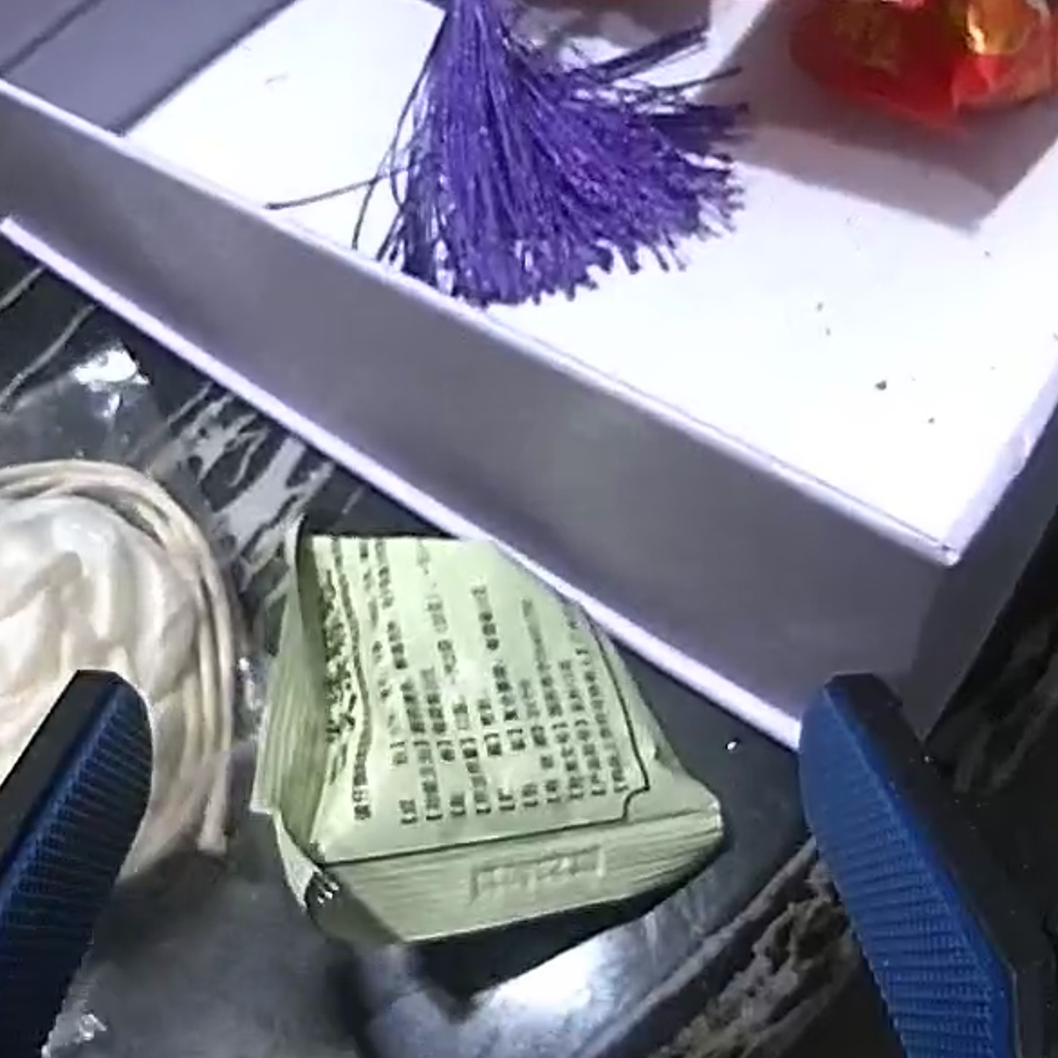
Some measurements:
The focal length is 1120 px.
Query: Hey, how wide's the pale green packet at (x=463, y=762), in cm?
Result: 5.2
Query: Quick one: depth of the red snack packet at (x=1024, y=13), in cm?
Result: 17.3
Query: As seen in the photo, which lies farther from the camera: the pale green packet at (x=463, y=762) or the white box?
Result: pale green packet
